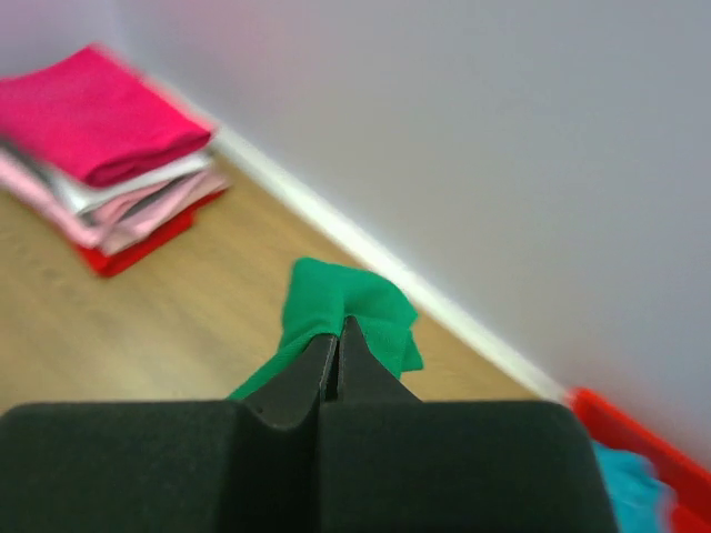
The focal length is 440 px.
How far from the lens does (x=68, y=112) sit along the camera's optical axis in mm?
541

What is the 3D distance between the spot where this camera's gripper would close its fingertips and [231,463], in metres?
0.113

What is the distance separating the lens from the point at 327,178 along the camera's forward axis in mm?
644

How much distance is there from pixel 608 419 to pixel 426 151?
1.297 ft

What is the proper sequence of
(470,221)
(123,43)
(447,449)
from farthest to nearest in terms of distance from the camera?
(123,43)
(470,221)
(447,449)

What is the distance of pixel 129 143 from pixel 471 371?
1.757 ft

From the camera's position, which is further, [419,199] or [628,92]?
[419,199]

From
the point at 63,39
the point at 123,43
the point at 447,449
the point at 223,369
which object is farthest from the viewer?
the point at 123,43

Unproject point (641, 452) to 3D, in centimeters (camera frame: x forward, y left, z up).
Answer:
(53.6, -35.2, -22.8)

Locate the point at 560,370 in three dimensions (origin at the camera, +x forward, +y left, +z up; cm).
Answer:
(58.5, -27.2, -13.7)

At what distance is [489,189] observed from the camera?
470 millimetres

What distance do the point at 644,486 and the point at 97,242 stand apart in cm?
76.0

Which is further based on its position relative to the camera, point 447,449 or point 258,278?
point 258,278

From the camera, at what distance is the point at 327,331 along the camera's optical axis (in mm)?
129

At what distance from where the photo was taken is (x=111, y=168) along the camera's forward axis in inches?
20.18

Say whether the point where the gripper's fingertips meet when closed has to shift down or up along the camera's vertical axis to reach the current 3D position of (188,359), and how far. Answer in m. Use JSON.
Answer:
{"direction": "down", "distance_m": 0.095}

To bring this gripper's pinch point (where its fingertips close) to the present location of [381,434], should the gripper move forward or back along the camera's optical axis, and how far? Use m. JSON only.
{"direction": "back", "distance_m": 0.117}

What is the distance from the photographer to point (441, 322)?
0.634 metres

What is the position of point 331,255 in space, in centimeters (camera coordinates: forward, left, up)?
(66.1, 4.1, 1.9)

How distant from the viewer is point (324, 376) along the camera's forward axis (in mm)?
94

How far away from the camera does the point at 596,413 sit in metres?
0.535

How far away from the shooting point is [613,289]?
450 mm

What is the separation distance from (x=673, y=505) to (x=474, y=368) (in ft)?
0.967

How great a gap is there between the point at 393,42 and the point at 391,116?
8.0cm

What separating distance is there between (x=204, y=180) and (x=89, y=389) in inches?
12.69

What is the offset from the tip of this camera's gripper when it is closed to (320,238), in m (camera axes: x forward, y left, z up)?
(0.525, 0.053, 0.067)
